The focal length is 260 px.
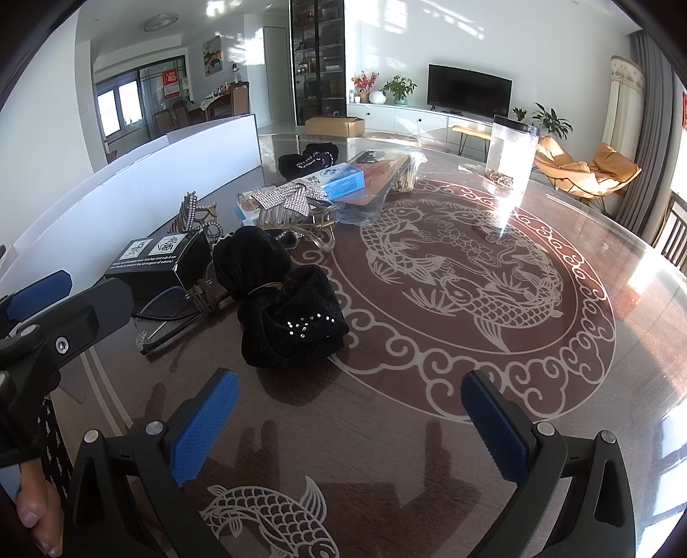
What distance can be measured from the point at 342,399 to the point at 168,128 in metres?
5.528

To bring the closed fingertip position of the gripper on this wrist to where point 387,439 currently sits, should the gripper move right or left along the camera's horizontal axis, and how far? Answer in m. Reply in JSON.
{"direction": "right", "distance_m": 0.019}

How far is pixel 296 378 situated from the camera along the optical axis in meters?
0.149

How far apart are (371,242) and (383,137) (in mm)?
2824

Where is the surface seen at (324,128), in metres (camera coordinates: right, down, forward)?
(-0.270, -1.879, 2.553)

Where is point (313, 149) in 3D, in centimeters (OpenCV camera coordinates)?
(-5.2, -21.3, 34.3)

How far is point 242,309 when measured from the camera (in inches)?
5.65

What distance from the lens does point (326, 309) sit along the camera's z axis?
0.467 ft

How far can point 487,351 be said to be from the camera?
0.157 meters

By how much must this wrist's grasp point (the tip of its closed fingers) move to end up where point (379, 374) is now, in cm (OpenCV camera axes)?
(1.7, 1.0, 2.1)

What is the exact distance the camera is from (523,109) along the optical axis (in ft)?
5.600

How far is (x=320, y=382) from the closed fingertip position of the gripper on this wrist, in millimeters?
28

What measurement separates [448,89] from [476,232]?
113.08 inches

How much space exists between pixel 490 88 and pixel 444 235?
2.841 m

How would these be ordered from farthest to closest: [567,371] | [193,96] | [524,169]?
[193,96], [524,169], [567,371]

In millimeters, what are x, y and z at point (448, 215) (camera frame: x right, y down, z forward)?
(116, -93, 284)

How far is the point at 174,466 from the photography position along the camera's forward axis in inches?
1.92

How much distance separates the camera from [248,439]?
0.396 ft

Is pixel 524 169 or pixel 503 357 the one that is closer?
pixel 503 357

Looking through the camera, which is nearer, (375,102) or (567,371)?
(567,371)

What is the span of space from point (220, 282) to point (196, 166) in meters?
0.273

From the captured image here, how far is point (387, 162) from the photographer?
1.094ft

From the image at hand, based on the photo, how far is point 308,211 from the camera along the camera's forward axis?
0.200 m

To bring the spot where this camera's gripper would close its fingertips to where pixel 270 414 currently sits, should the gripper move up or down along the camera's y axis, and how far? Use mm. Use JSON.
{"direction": "down", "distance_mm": 30}

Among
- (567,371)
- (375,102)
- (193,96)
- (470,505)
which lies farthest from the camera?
(193,96)

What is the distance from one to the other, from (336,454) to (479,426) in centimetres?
7.3
